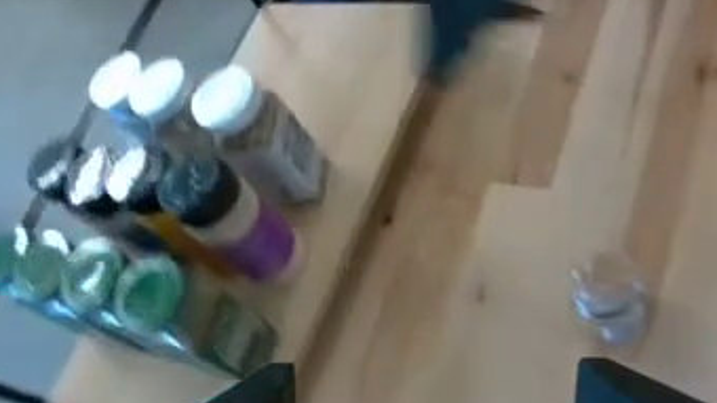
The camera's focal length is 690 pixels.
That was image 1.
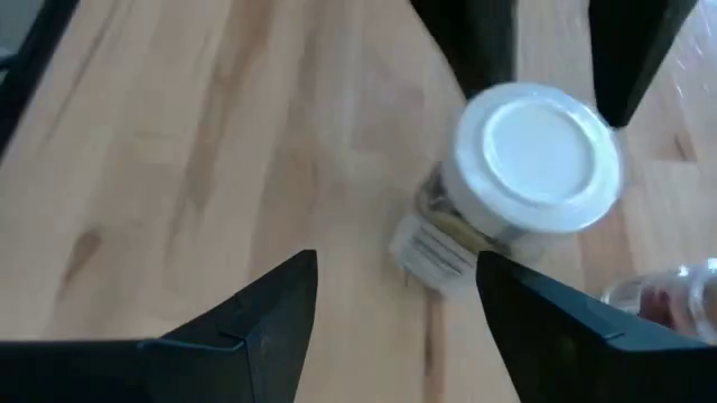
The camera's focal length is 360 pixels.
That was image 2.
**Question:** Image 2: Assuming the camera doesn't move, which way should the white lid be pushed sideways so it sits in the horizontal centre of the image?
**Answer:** left

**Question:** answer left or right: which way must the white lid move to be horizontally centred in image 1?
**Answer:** right

